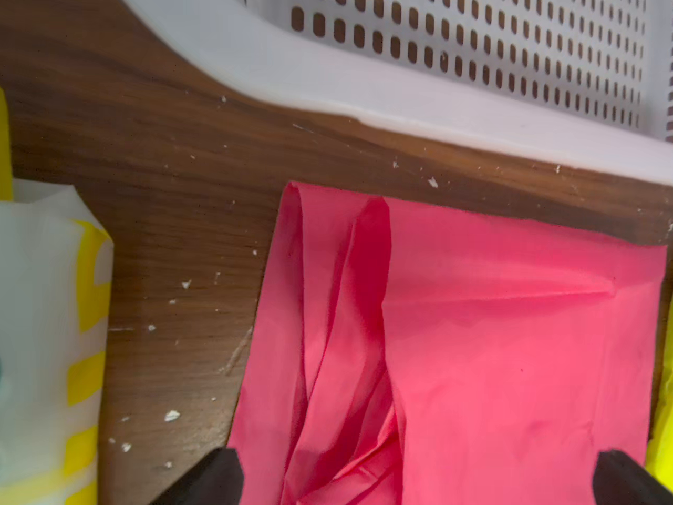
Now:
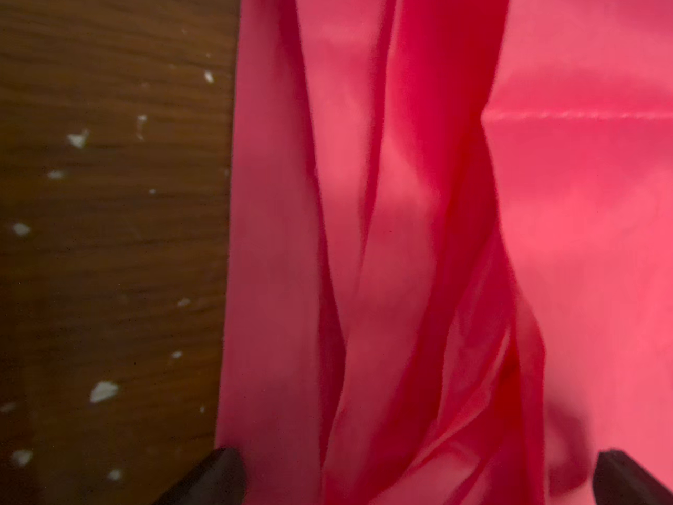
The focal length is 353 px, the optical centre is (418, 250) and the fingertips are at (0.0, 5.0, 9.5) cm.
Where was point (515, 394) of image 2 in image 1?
[398, 446]
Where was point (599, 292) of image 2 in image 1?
[459, 390]
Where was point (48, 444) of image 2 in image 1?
[139, 442]
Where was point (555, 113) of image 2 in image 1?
[423, 300]
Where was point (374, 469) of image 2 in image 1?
[317, 478]
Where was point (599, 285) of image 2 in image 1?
[459, 386]
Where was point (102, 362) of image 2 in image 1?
[174, 399]
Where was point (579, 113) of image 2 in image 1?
[439, 300]
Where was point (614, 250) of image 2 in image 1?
[465, 369]
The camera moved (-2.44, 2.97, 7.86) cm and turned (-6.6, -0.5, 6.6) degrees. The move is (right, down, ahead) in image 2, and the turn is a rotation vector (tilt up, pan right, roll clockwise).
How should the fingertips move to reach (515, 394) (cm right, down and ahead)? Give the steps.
Same point in image 1: (398, 446)
Lens distortion: small
With the camera's turn undone = (398, 446) rotated by (6.6, 0.5, -6.6) degrees = (421, 397)
Parallax in x = 421 − 515 = -94 px
Pixels from centre = 421 − 418 = 3 px
Depth = (focal length × move right − pixels from centre × move ahead) / parallax = (353 × (-2.44) − 3 × 7.86) / (-94) = (-861.32 − 23.58) / (-94) = -884.9 / (-94) = 9.4 cm
Right of the camera ≈ 2.6 cm
Down from the camera ≈ 3.6 cm
Offset = (right, down, depth) − fingertips = (2.6, 3.6, 9.4) − (0.0, 5.0, 9.5) = (2.6, -1.4, -0.1) cm
Would closing now pinch that exact spot? maybe
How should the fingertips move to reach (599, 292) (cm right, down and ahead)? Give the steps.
Same point in image 1: (459, 390)
Lens distortion: small
With the camera's turn undone = (459, 390) rotated by (6.6, 0.5, -6.6) degrees = (474, 340)
Parallax in x = 474 − 599 = -125 px
Pixels from centre = 474 − 418 = 56 px
Depth = (focal length × move right − pixels from centre × move ahead) / parallax = (353 × (-2.44) − 56 × 7.86) / (-125) = (-861.32 − 440.16) / (-125) = -1301.48 / (-125) = 10.4 cm
Right of the camera = (x − centre x) × depth / focal length = (599 − 418) × 10.4 / 353 = 5.3 cm
Down from the camera = (y − centre y) × depth / focal length = (292 − 250) × 10.4 / 353 = 1.2 cm
Offset = (right, down, depth) − fingertips = (5.3, 1.2, 10.4) − (0.0, 5.0, 9.5) = (5.3, -3.8, 0.9) cm
Would closing now pinch that exact spot? no
